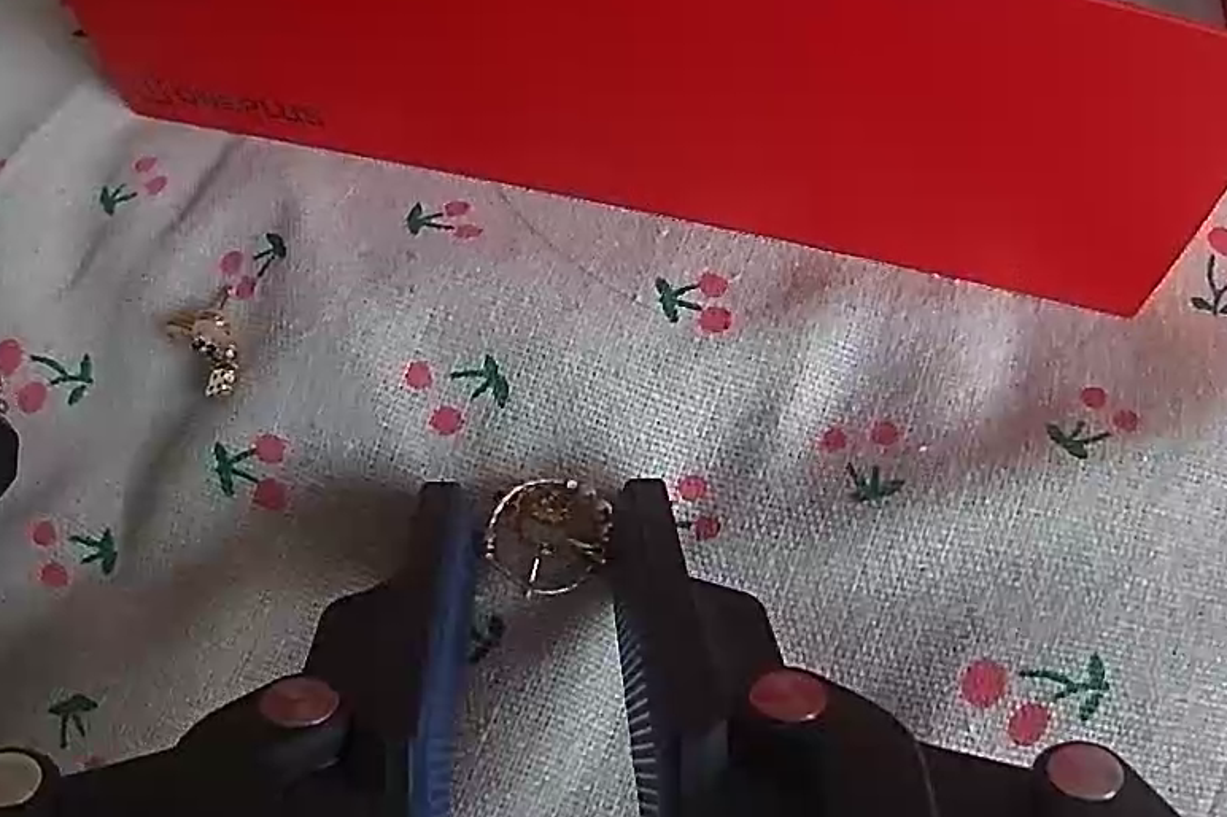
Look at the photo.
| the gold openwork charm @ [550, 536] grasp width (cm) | 1.6 |
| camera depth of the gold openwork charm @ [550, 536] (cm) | 12.3 |
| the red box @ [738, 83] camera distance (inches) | 4.6 |
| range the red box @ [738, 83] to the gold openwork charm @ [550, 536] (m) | 0.062 |
